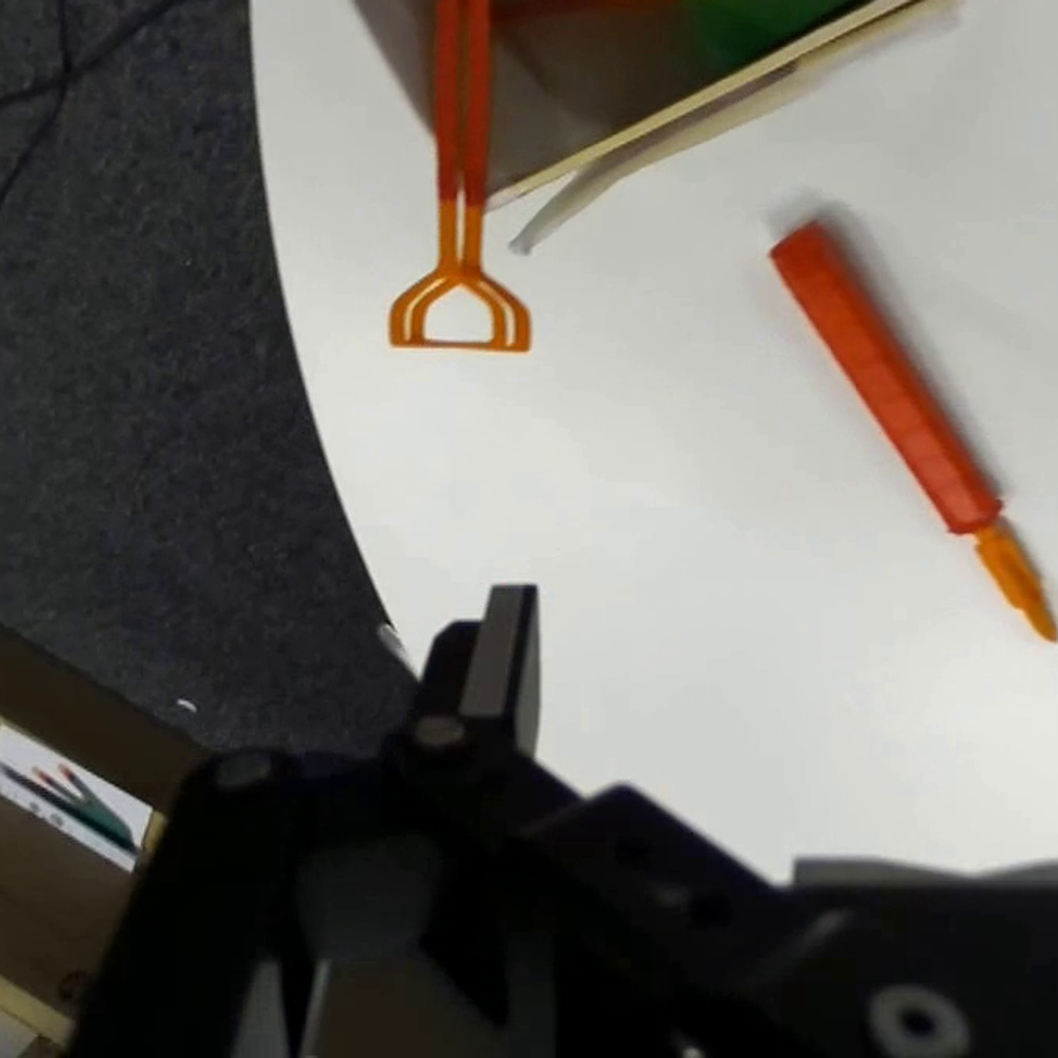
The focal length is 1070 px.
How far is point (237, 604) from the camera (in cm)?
162.0
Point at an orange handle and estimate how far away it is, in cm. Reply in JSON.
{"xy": [814, 269], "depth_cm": 38.8}
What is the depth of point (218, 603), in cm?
163.2
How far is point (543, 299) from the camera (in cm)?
43.9
